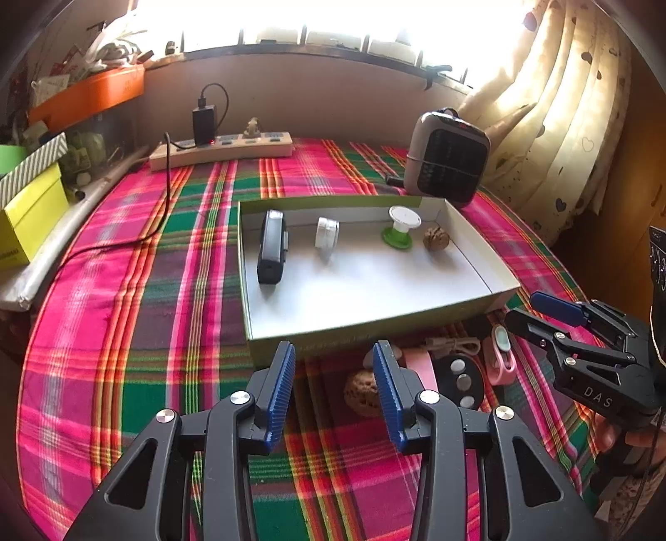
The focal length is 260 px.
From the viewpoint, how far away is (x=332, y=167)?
0.39 m

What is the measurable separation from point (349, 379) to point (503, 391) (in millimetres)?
136

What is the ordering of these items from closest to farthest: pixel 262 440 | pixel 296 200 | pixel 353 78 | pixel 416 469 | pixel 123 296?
pixel 262 440
pixel 416 469
pixel 123 296
pixel 296 200
pixel 353 78

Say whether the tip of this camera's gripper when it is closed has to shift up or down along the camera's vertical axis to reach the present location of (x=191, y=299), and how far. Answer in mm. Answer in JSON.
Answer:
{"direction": "up", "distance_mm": 21}

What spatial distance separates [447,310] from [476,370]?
0.05 m

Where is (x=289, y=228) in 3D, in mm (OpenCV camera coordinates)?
(-43, -55, 253)

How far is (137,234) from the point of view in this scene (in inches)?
8.61

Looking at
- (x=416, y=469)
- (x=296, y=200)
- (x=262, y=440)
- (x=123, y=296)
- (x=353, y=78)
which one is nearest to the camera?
(x=262, y=440)

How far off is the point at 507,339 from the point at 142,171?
563 mm

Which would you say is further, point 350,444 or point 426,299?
point 426,299

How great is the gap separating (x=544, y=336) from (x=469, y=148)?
27.0cm

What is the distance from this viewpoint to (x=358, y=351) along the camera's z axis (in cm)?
17.4

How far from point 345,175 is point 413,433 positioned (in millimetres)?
370

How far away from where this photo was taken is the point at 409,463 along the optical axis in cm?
12.4

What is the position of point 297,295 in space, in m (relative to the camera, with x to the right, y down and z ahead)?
(-0.027, 0.010, 0.198)

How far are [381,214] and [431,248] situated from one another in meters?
0.07

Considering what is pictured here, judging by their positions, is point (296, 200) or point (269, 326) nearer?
point (269, 326)

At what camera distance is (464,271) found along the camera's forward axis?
0.25m

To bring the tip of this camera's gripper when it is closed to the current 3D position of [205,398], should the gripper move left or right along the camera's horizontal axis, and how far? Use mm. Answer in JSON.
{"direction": "left", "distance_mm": 79}

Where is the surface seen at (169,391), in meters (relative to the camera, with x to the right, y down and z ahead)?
(-0.106, 0.070, 0.131)

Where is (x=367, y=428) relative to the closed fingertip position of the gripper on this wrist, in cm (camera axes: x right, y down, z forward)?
(2.2, 5.5, 0.8)

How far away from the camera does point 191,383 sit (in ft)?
0.45

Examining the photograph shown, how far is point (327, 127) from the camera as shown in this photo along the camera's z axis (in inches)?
20.41

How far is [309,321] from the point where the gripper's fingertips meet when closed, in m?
0.06

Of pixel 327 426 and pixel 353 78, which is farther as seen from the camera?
pixel 353 78

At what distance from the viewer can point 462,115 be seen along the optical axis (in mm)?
456

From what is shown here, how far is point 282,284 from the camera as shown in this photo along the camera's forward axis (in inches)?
7.98
